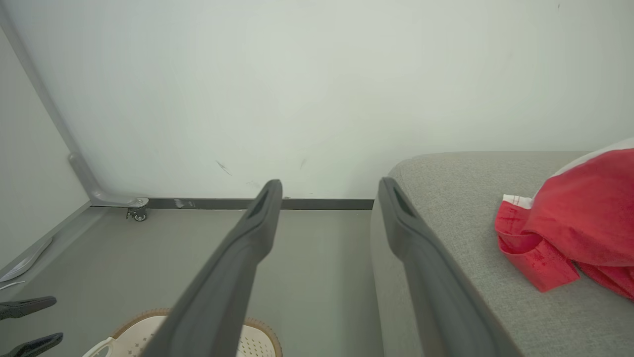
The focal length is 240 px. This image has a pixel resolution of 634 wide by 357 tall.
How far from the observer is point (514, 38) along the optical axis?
20.59 inches

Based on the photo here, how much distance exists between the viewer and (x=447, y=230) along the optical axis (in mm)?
291

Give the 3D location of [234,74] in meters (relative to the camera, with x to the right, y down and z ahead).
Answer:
(-0.208, -0.256, 0.616)

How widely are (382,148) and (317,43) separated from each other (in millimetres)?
324

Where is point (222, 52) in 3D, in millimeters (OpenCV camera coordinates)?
(-229, -299, 588)

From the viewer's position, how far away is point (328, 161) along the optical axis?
740 mm

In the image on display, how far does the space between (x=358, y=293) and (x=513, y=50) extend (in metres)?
0.664

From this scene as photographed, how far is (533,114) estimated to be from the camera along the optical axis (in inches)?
24.24

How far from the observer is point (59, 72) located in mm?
626

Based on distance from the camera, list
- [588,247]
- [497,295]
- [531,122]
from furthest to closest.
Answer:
[531,122], [497,295], [588,247]

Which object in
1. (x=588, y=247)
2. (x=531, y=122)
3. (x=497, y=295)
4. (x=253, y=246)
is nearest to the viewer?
(x=253, y=246)

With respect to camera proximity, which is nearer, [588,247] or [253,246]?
[253,246]

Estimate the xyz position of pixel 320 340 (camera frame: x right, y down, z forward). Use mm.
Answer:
(6, 342, 500)

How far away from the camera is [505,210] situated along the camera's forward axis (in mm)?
282

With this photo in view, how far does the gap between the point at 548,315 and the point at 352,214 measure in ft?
2.057

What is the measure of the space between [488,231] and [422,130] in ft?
1.465

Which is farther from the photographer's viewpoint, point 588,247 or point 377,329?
point 377,329

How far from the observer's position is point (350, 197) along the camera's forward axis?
2.660 ft

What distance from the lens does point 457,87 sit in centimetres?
59.5

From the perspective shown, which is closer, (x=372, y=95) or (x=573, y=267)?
(x=573, y=267)

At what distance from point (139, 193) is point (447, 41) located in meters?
1.025

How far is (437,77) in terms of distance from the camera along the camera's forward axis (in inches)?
23.04

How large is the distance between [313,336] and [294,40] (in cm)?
65.4
